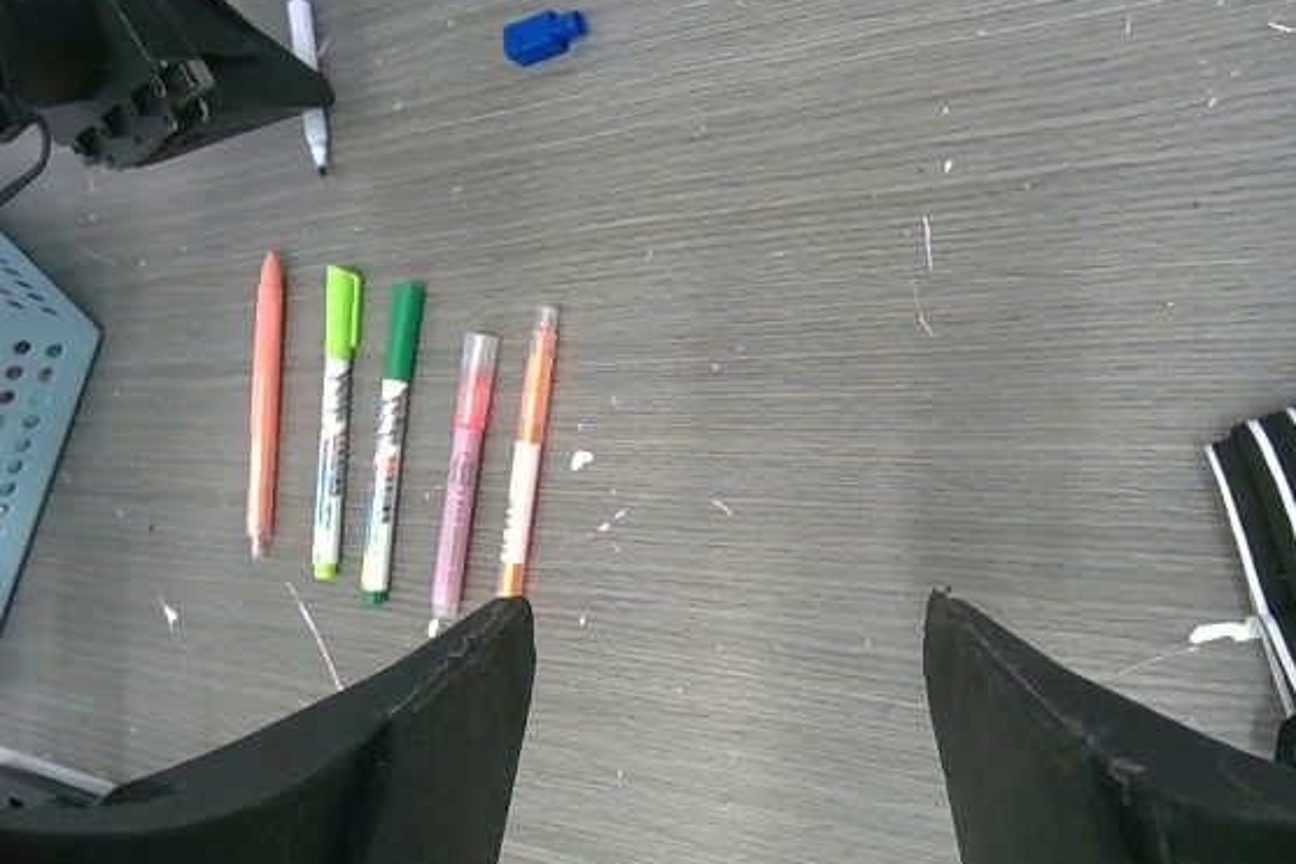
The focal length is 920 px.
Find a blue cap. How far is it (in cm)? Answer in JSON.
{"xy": [541, 33], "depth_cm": 34.8}
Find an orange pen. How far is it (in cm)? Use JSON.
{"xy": [264, 404], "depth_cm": 43.0}
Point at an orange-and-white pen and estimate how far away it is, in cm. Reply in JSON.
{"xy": [527, 448], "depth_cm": 36.2}
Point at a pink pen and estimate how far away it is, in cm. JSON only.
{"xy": [460, 476], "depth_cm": 37.4}
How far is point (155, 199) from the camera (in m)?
0.478
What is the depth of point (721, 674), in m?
0.332
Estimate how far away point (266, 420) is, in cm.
43.2
